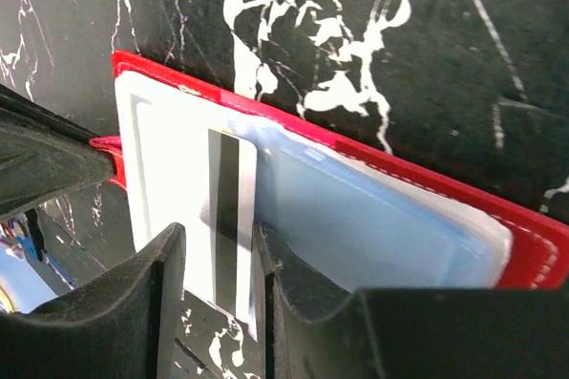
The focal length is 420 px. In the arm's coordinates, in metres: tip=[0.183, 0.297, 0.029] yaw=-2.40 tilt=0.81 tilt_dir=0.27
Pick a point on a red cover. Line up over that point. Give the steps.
Red cover: pixel (548, 247)
Spot straight below the gripper: (226, 225)
Error right in the image ≈ 0.089 m
Error up in the image ≈ 0.035 m, ignoring height (the point only appears below the landing spot because of the viewpoint)
Image right, in the arm's axes = (cos(yaw), sin(yaw)) = (cos(-2.40), sin(-2.40)) = (-0.737, -0.675)
Image up, in the arm's axes = (-sin(yaw), cos(yaw)) = (0.675, -0.737)
Move = error right · image right + error up · image up = 0.089 · (-0.737, -0.675) + 0.035 · (0.675, -0.737) = (-0.042, -0.086) m
Goal = tip + move = (0.183, 0.297) + (-0.042, -0.086) = (0.141, 0.211) m
Length of the move = √((-0.042)² + (-0.086)²) = 0.096 m
Lined up to begin with (within 0.02 m)? 0.096 ≥ 0.02, so no
